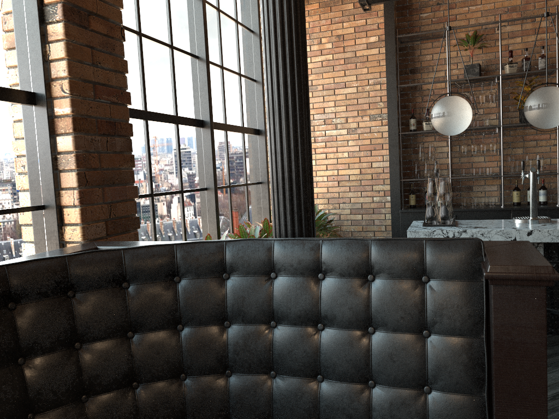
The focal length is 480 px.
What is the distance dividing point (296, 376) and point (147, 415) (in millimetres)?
532

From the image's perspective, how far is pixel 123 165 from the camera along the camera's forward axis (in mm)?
2714

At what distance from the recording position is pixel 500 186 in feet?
19.4

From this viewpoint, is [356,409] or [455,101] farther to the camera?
[455,101]

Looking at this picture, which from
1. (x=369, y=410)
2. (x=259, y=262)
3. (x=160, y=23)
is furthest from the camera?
(x=160, y=23)

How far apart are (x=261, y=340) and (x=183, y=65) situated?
8.69 ft

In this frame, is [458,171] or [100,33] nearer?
[100,33]

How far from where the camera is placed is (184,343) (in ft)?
5.71

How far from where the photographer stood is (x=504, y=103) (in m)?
5.81

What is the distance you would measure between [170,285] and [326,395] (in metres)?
0.67

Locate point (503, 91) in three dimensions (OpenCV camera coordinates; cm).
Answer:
(269, -142, 581)

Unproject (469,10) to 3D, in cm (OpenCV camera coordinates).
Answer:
(230, -242, 586)

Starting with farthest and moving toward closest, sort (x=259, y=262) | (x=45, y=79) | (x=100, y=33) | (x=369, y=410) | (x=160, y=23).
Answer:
1. (x=160, y=23)
2. (x=100, y=33)
3. (x=45, y=79)
4. (x=259, y=262)
5. (x=369, y=410)

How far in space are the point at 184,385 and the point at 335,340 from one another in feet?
1.86

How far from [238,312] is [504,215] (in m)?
4.61

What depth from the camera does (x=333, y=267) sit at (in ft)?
5.50

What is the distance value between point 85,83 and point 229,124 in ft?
6.92

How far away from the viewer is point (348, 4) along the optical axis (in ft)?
19.4

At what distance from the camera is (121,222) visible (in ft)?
8.81

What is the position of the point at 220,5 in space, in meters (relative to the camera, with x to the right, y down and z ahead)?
(-0.53, -1.84, 4.37)

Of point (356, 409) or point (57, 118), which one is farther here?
point (57, 118)

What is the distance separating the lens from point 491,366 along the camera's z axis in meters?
1.49

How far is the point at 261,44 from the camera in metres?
5.07
